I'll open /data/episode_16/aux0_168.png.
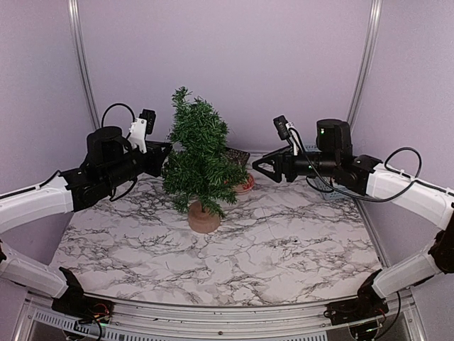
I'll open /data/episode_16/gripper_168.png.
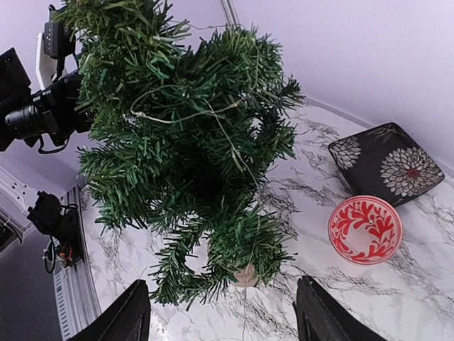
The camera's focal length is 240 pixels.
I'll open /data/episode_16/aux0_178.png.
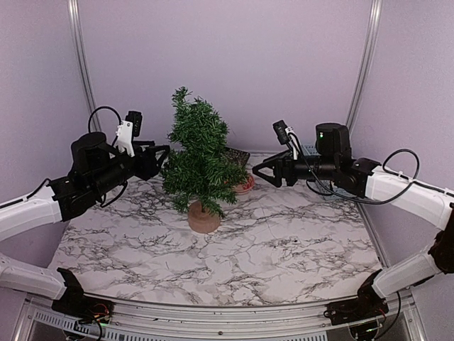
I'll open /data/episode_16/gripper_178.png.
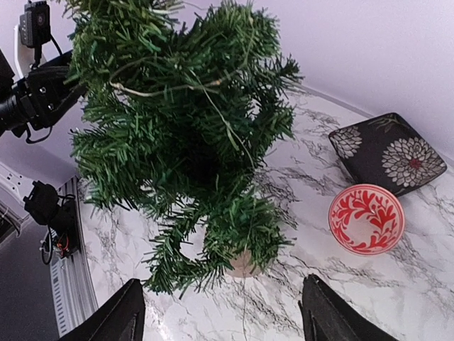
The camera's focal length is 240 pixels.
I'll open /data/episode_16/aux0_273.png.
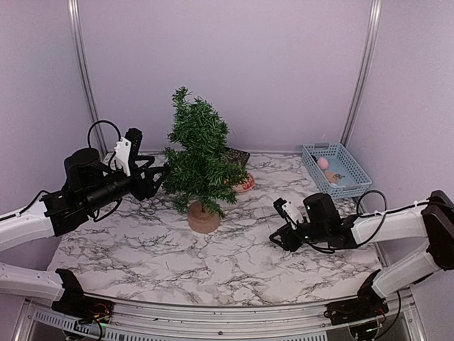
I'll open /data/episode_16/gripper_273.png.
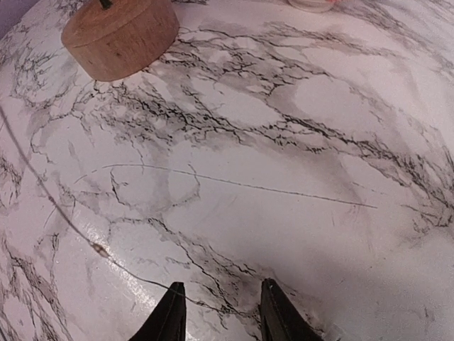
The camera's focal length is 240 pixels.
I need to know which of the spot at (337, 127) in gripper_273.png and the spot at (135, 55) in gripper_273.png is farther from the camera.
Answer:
the spot at (135, 55) in gripper_273.png
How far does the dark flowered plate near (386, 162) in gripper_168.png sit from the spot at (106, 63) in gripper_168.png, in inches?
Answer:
19.6 inches
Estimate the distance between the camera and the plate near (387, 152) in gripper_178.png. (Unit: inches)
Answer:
15.9 inches
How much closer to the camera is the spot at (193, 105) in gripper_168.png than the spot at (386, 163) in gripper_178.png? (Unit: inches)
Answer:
9.6 inches
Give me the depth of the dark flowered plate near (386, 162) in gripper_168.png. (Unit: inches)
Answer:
16.3 inches
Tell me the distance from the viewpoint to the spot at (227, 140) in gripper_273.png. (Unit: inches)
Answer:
6.2 inches
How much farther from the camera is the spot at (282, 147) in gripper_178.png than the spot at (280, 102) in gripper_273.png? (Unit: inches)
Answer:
14.0 inches
